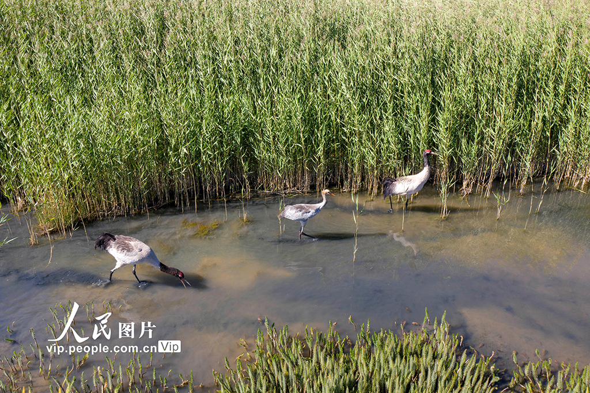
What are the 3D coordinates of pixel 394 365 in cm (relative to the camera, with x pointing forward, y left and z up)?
(414, -91, -154)

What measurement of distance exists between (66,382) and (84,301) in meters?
1.55

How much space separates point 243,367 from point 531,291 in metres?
3.94

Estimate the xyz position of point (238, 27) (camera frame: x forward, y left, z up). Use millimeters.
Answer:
(10922, 1352, 4056)

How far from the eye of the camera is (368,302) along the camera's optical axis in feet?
19.4

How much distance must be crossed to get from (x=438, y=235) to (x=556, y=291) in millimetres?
2012

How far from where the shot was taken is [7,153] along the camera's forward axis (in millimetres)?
8312

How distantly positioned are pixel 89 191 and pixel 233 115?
117 inches

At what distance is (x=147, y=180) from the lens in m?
8.57

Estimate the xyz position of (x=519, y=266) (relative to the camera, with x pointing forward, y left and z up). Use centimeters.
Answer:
(663, -328, -102)

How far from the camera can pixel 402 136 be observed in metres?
9.30

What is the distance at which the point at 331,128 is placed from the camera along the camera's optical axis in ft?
30.2

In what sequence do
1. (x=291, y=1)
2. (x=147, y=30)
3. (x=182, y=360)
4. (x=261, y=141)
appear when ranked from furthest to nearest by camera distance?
(x=291, y=1), (x=147, y=30), (x=261, y=141), (x=182, y=360)

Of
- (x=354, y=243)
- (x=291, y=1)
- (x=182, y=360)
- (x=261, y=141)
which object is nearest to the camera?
(x=182, y=360)

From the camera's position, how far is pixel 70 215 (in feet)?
25.2

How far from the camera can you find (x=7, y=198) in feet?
28.5

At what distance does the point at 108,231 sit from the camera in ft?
25.4

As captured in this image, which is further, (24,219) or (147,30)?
(147,30)

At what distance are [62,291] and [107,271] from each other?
2.23 feet

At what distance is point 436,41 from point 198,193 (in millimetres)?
6188

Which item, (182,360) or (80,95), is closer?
(182,360)

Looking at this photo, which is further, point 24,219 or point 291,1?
point 291,1

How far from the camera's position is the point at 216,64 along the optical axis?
10.1 meters
